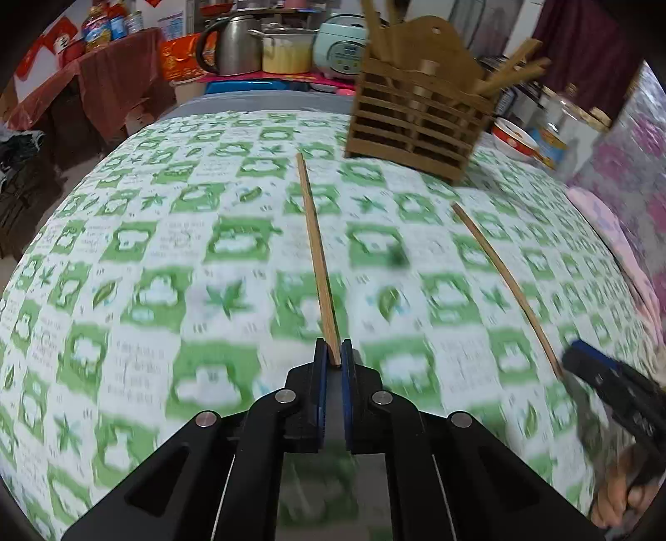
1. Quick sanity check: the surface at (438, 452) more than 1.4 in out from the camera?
Yes.
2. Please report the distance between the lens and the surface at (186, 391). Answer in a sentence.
It's roughly 3.9 in from the lens.
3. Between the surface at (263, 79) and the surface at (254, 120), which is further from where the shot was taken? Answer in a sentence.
The surface at (263, 79) is further away.
